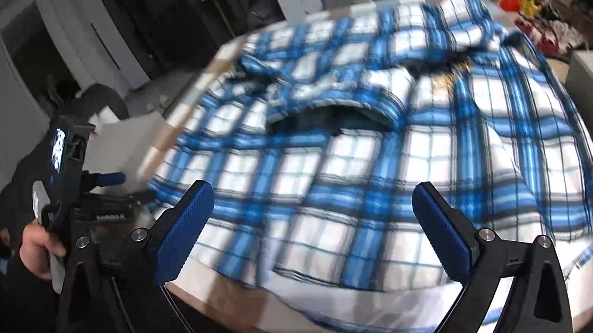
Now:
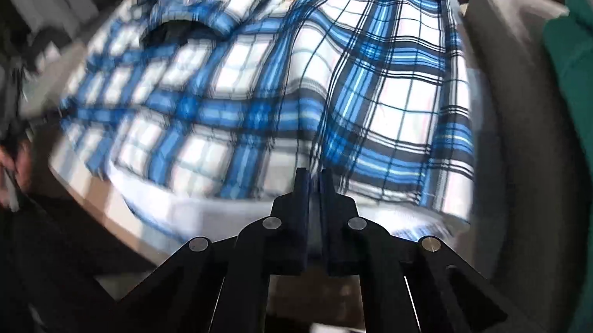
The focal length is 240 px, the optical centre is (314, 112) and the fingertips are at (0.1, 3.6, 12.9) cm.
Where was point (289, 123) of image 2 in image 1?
[506, 206]
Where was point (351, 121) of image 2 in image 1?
[538, 191]
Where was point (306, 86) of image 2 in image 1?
[516, 175]
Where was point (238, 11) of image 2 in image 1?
[401, 99]
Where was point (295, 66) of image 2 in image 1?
[497, 158]
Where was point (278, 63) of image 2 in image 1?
[472, 155]
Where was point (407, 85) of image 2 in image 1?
[559, 150]
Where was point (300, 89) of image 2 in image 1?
[512, 179]
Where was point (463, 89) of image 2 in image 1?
[590, 143]
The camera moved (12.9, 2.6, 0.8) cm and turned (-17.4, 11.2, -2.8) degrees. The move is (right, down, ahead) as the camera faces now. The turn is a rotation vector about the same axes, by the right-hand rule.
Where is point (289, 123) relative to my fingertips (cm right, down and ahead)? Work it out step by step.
Same point in image 1: (506, 206)
Lens distortion: too large to triangulate
Estimated depth ≈ 15.8 cm
Right of the camera = (x - centre x) × depth / focal length = (289 - 314) × 15.8 / 240 = -1.6 cm
Down from the camera = (y - centre y) × depth / focal length = (123 - 112) × 15.8 / 240 = 0.7 cm
Offset = (right, down, depth) - fingertips = (-1.6, 0.7, 15.8) - (0.1, 3.6, 12.9) = (-1.7, -2.9, 2.9) cm
Would closing now pinch that exact spot? no
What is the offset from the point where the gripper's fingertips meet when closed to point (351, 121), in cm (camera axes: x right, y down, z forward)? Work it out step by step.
Same point in image 1: (538, 191)
Lens distortion: too large to triangulate
Estimated depth ≈ 15.8 cm
Right of the camera = (x - centre x) × depth / focal length = (351 - 314) × 15.8 / 240 = 2.4 cm
Down from the camera = (y - centre y) × depth / focal length = (121 - 112) × 15.8 / 240 = 0.6 cm
Offset = (right, down, depth) - fingertips = (2.4, 0.6, 15.8) - (0.1, 3.6, 12.9) = (2.3, -3.0, 2.9) cm
Would closing now pinch that exact spot? no
